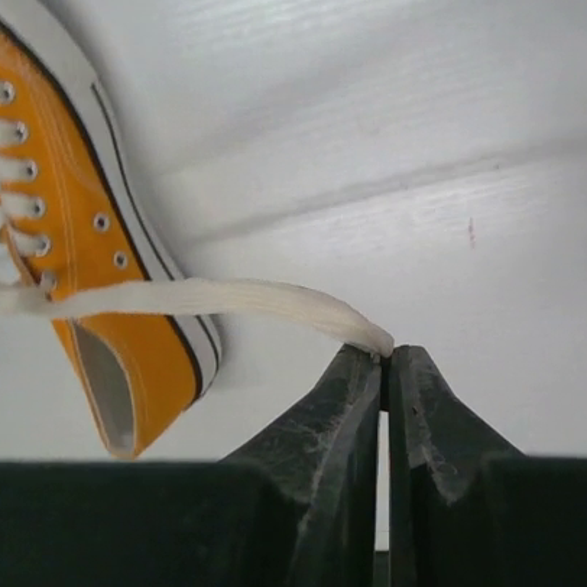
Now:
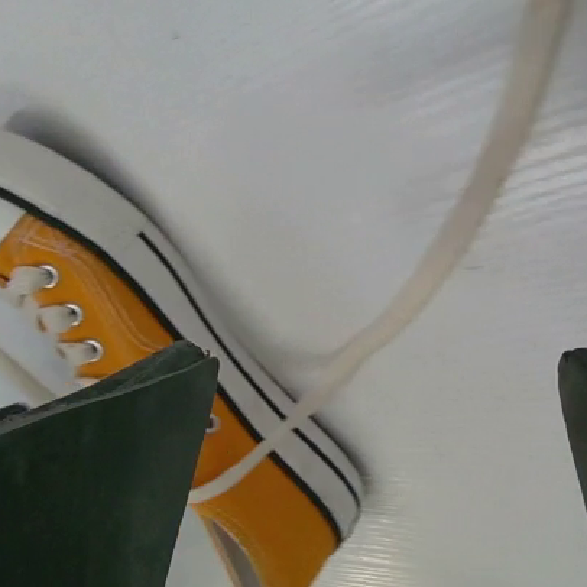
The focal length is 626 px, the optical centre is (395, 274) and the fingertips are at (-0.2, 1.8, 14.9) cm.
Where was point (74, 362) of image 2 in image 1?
[2, 176]
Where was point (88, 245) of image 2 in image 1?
[50, 77]
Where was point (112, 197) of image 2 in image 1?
[72, 46]
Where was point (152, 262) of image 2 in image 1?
[96, 112]
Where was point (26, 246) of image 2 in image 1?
out of view
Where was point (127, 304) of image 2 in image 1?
[72, 138]
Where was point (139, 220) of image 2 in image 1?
[92, 74]
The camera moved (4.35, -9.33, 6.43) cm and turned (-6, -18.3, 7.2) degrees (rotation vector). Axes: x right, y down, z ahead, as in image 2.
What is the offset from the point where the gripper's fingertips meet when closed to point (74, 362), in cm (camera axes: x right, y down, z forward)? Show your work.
In image 1: (2, 176)
Lens distortion: small
Without the rotation = (2, 176) rotated by (6, 18.3, -7.2) degrees = (225, 158)
Disparity in y = 158 − 362 = -204 px
Pixels from centre = 158 − 274 = -116 px
Depth = (focal length × move down − pixels from centre × move ahead) ÷ disparity = (626 × (-9.33) − (-116) × 6.43) ÷ (-204) = (-5840.58 − (-745.88)) ÷ (-204) = -5094.7 ÷ (-204) = 25.0 cm
Right of the camera = (x − centre x) × depth ÷ focal length = (74 − 395) × 25.0 ÷ 626 = -12.8 cm
Down from the camera = (y − centre y) × depth ÷ focal length = (362 − 274) × 25.0 ÷ 626 = 3.5 cm
From the fingertips = (right, down, depth) − fingertips = (-12.8, 3.5, 25.0) − (-0.2, 1.8, 14.9) = (-12.6, 1.7, 10.1) cm
Would closing now pinch that exact spot? no
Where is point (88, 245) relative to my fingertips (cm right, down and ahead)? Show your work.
In image 1: (50, 77)
Lens distortion: small
Without the rotation = (50, 77) rotated by (6, 18.3, -7.2) degrees = (248, 60)
Disparity in y = 60 − 245 = -185 px
Pixels from centre = 60 − 274 = -214 px
Depth = (focal length × move down − pixels from centre × move ahead) ÷ disparity = (626 × (-9.33) − (-214) × 6.43) ÷ (-185) = (-5840.58 − (-1376.02)) ÷ (-185) = -4464.56 ÷ (-185) = 24.1 cm
Right of the camera = (x − centre x) × depth ÷ focal length = (88 − 395) × 24.1 ÷ 626 = -11.8 cm
Down from the camera = (y − centre y) × depth ÷ focal length = (245 − 274) × 24.1 ÷ 626 = -1.1 cm
From the fingertips = (right, down, depth) − fingertips = (-11.8, -1.1, 24.1) − (-0.2, 1.8, 14.9) = (-11.6, -2.9, 9.2) cm
Would closing now pinch that exact spot? no
